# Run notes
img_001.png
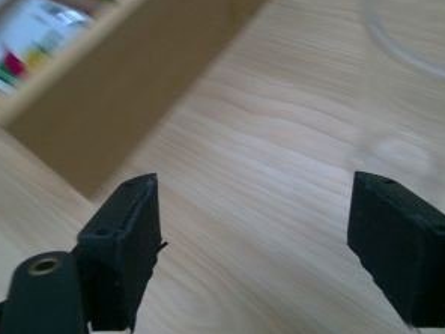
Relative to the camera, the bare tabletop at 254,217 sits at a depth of 172mm.
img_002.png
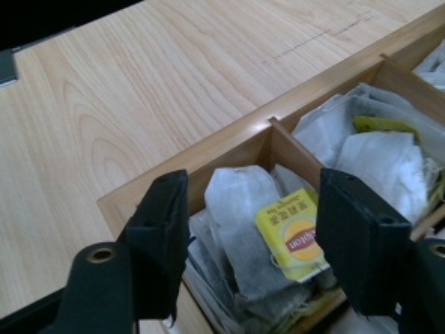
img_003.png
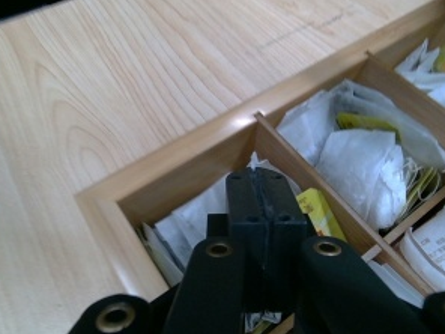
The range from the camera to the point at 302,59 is 265mm.
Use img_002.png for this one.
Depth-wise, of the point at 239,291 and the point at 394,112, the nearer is the point at 239,291.
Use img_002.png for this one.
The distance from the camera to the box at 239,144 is 137mm.
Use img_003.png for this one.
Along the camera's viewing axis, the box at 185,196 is 144mm out.
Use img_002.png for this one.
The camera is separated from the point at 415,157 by 129mm.
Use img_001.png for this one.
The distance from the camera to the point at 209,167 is 192mm.
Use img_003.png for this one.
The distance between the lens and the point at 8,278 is 177mm.
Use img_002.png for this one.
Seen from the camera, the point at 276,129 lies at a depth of 142mm.
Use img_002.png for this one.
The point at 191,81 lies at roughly 267mm from the camera.
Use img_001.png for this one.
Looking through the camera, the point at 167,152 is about 203mm away.
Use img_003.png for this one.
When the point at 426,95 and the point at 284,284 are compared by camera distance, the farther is the point at 426,95.
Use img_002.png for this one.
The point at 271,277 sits 123mm from the camera.
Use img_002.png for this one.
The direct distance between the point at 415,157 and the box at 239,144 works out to 70mm.
